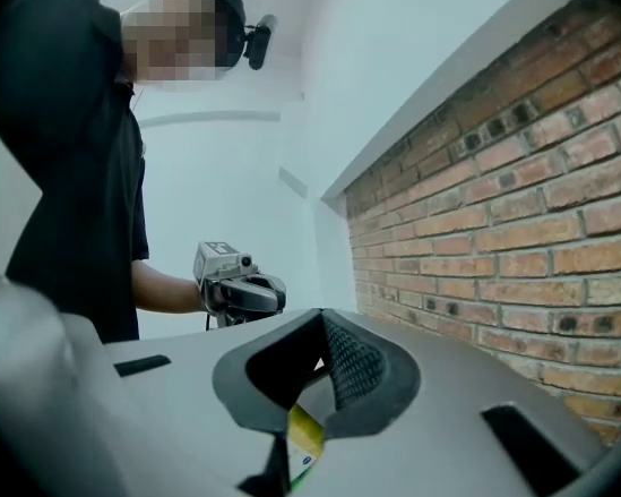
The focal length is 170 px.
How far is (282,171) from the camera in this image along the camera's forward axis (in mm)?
985

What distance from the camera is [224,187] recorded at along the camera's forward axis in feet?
3.200

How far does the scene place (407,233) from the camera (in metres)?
0.532

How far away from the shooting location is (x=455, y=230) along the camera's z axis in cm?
35.7

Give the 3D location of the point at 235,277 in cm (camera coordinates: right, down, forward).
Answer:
(-12.4, 5.0, 27.6)

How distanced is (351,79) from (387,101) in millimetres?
277

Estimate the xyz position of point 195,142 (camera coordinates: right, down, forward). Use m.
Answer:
(-0.821, -0.710, 0.942)

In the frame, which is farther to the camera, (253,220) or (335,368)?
(253,220)

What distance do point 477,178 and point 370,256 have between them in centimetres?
55.1

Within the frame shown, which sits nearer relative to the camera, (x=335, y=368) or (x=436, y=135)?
(x=335, y=368)

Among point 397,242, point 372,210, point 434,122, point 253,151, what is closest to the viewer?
point 434,122

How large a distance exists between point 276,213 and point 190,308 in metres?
0.798

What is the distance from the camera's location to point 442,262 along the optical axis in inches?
15.94

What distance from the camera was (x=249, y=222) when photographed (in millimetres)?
989

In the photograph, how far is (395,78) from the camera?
275 millimetres

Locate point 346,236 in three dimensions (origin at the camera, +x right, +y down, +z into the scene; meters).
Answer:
(0.209, -0.071, 0.973)

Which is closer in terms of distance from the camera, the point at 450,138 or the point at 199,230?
the point at 450,138

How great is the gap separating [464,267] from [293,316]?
467mm

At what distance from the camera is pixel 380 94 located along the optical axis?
0.341m

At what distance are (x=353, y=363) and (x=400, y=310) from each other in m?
0.640

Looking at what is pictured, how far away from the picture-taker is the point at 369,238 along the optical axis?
2.524 feet

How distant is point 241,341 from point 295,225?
38.68 inches

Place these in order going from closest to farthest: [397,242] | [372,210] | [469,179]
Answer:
[469,179], [397,242], [372,210]
